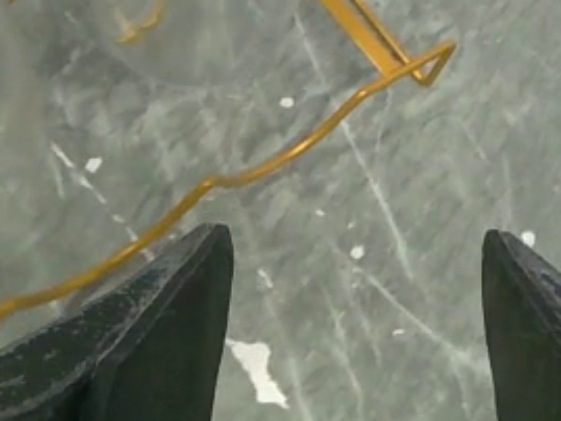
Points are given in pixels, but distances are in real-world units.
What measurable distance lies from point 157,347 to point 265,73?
1.194 ft

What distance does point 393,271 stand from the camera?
435 millimetres

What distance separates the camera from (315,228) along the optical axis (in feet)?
1.427

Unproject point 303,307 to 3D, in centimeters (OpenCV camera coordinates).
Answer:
(1.2, 4.8, 41.6)

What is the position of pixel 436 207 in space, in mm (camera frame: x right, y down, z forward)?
(89, -2, 459)

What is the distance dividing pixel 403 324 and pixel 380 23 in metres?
0.191

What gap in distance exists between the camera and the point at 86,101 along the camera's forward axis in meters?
0.432

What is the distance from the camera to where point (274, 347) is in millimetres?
404

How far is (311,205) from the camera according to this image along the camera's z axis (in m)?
0.439

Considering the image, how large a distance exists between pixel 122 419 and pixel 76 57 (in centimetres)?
36.5

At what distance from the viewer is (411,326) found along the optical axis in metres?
0.426

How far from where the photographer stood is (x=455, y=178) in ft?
1.541

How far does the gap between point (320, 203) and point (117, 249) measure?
0.108 m

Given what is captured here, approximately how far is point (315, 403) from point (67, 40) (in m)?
0.229

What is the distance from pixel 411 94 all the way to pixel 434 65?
2.6 cm

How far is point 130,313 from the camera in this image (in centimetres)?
11.8

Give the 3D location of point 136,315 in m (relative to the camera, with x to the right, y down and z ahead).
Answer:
(-0.019, 0.014, 0.115)

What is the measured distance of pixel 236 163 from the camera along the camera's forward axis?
438 millimetres
